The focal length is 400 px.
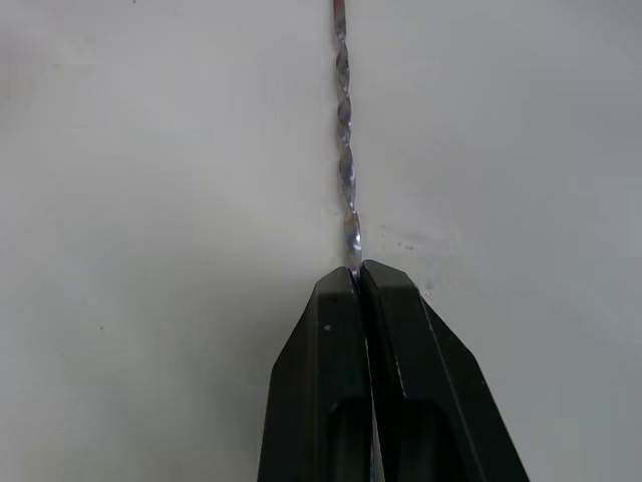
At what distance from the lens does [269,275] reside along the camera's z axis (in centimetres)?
11.1

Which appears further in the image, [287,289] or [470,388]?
[287,289]

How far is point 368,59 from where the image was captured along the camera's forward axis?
0.14m

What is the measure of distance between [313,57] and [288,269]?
0.08 m

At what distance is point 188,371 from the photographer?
100 millimetres

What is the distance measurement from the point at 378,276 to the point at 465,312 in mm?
34

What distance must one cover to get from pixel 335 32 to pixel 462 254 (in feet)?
0.31

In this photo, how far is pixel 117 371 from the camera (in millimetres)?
104

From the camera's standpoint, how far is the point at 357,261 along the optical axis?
111 millimetres

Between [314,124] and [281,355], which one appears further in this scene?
[314,124]

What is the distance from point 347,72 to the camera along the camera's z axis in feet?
0.45

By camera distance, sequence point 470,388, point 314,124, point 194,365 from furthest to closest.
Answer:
point 314,124 > point 194,365 > point 470,388

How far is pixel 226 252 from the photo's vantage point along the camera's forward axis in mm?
115

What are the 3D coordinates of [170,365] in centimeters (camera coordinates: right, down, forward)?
(-3.8, 3.3, 10.2)

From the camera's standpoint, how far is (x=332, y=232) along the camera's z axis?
0.377 ft

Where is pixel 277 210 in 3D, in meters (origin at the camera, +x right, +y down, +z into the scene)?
(-0.012, -0.009, 0.119)

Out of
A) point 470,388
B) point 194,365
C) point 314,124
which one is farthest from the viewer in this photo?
point 314,124

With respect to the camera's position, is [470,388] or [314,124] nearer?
[470,388]

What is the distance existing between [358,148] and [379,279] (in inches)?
2.20

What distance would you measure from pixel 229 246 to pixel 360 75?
0.07 metres

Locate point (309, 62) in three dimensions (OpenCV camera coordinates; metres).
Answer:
(-0.003, -0.063, 0.141)

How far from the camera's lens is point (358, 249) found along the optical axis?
112 mm

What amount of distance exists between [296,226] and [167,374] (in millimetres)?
52
